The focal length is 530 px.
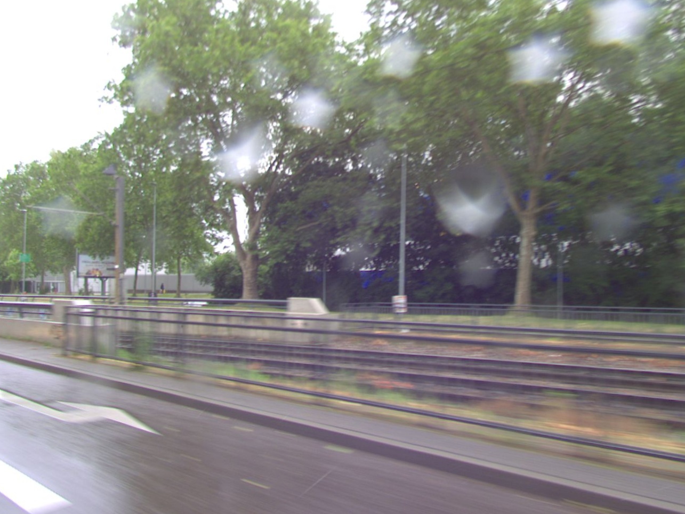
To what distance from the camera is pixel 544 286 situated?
41.0 metres

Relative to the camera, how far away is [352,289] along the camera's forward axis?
45904 mm

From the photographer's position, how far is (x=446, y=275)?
3838 cm

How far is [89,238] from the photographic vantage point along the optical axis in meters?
46.4

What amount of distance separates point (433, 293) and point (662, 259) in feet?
47.1

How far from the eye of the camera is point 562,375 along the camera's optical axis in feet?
32.6

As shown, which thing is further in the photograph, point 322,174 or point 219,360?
point 322,174

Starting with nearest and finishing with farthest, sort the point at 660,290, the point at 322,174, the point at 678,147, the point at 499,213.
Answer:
the point at 678,147 → the point at 660,290 → the point at 499,213 → the point at 322,174

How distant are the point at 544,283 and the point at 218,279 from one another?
103 ft

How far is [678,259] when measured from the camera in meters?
30.2

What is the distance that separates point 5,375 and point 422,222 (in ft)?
124

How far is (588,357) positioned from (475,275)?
29.2 meters

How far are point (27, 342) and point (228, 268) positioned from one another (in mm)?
40491

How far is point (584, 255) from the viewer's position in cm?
3261

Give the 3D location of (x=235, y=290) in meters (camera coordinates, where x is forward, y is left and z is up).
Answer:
(54.29, 10.93, -3.35)

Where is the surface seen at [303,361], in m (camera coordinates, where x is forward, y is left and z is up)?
(13.42, 0.98, -2.59)

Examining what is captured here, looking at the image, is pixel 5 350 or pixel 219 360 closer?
pixel 5 350

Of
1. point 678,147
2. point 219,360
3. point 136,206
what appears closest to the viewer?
point 219,360

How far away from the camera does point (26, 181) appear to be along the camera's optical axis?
6932cm

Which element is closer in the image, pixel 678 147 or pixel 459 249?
pixel 678 147

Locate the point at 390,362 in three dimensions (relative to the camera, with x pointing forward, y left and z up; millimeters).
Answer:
(12238, -1111, -2377)

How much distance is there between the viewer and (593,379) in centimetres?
959

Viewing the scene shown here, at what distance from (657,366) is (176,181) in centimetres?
3395
